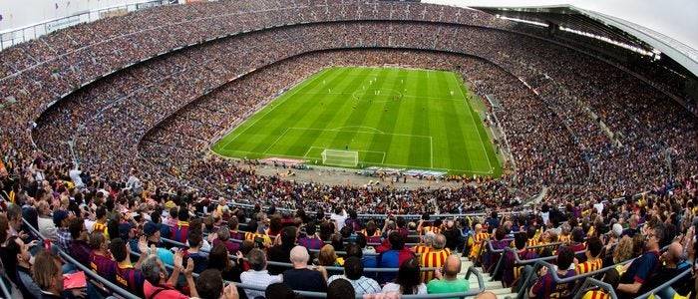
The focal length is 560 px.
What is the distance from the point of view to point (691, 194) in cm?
1691

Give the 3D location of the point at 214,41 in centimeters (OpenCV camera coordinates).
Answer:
(-1793, -1447, 7438)

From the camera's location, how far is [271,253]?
811cm

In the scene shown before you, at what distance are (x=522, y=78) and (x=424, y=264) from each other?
62.8 metres

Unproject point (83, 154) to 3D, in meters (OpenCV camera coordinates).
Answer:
(-15.60, 0.32, 32.66)

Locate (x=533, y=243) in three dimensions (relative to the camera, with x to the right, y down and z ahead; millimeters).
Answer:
(3559, 1813, 10703)

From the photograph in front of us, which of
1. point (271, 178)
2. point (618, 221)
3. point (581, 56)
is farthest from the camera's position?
point (581, 56)

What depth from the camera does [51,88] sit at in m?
41.2

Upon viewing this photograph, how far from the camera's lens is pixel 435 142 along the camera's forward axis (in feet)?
157

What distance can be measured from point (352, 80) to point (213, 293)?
6988cm

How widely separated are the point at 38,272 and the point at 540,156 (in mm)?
38961

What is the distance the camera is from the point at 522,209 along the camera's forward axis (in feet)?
89.6

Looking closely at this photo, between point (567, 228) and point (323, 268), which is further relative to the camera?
point (567, 228)

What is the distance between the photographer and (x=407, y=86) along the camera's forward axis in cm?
7144

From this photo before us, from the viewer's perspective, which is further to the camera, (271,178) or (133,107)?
(133,107)

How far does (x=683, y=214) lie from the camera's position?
1265cm

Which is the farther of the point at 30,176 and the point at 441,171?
the point at 441,171

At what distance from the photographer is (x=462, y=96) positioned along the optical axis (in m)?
66.1

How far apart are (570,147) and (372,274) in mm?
37512

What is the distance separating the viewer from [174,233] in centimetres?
1056

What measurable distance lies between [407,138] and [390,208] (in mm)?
20743

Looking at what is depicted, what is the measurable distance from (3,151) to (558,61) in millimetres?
56671

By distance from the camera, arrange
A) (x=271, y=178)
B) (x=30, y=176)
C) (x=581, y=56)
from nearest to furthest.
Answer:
(x=30, y=176) < (x=271, y=178) < (x=581, y=56)
